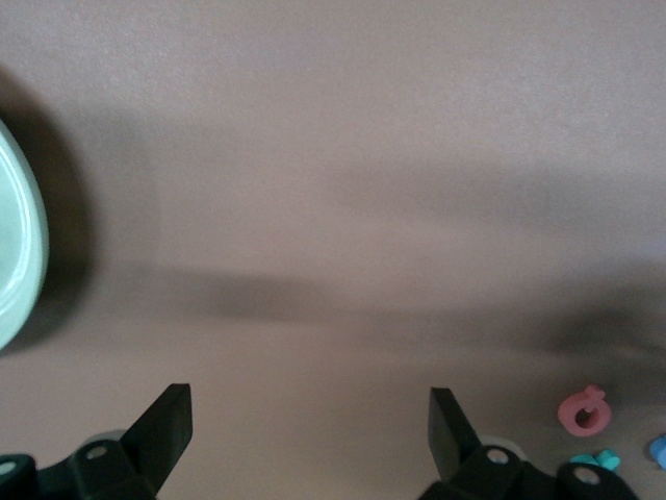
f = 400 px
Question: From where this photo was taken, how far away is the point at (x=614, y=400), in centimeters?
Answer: 28.5

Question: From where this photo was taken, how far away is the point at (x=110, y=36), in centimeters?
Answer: 20.7

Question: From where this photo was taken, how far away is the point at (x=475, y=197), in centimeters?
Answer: 23.7

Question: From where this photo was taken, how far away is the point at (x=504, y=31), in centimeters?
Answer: 21.1

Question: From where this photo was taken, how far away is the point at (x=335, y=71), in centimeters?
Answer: 21.5

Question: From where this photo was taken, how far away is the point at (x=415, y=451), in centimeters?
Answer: 29.5

